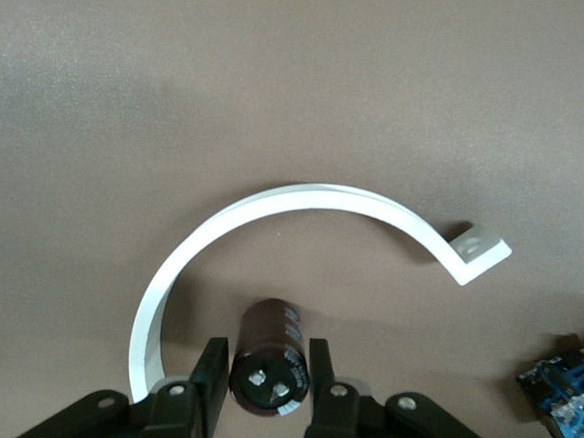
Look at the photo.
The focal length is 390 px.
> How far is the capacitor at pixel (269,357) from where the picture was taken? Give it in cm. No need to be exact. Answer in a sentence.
From where the picture was taken, the capacitor at pixel (269,357) is about 14 cm away.
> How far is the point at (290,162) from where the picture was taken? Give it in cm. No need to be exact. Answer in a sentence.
From where the picture was taken, the point at (290,162) is about 17 cm away.
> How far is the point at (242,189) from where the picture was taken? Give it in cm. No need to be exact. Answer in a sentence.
From where the picture was taken, the point at (242,189) is about 17 cm away.
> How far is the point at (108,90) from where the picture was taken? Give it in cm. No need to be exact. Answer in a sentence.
From where the picture was taken, the point at (108,90) is about 16 cm away.
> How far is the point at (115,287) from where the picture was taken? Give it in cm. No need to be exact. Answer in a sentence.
From where the picture was taken, the point at (115,287) is about 18 cm away.
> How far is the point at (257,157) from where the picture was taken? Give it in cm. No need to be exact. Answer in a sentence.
From where the picture was taken, the point at (257,157) is about 17 cm away.
